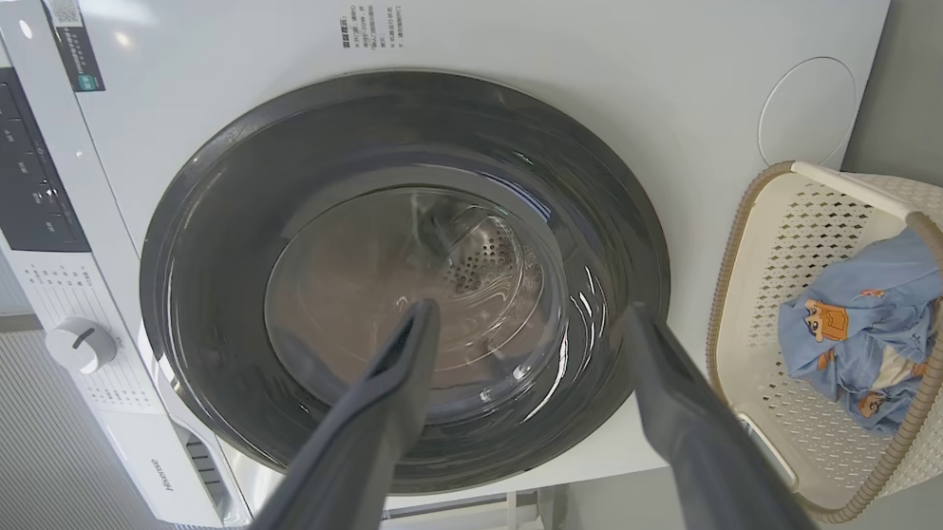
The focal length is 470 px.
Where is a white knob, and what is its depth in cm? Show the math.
Position in the image: (83, 344)
Edge pixels: (56, 361), (106, 326)
Size in the image = sqrt((106 - 56)^2 + (361 - 326)^2) = 61 px
True size ≈ 5.3 cm
Depth = focal length * true size / size in the image = 470 * 5.3 / 61 = 40.8 cm
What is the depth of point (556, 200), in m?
0.388
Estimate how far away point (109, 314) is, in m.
0.408
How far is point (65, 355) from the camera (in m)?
0.402
